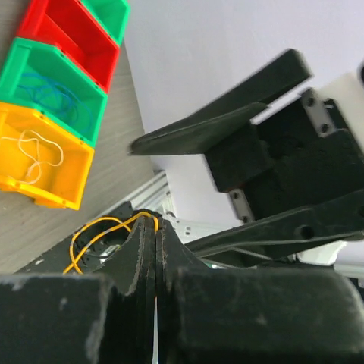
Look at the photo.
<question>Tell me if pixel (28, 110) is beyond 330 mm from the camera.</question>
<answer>Yes.</answer>
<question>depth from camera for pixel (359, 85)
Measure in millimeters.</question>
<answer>192 mm from the camera.</answer>
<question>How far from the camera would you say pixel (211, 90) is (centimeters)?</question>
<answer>The camera is 78.0 cm from pixel (211, 90).</answer>
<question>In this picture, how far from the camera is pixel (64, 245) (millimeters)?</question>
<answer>Approximately 573 mm.</answer>
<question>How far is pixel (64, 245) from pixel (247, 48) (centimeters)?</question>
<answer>About 60.3 cm, straight-line.</answer>
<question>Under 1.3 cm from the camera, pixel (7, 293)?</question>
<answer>No.</answer>
